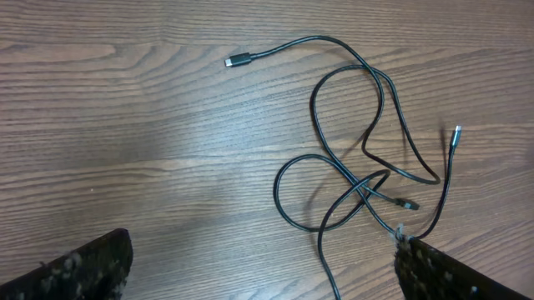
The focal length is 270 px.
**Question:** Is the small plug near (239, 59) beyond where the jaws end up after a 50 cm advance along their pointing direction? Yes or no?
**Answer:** No.

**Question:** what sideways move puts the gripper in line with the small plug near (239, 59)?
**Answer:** Maybe 3.2 cm left.

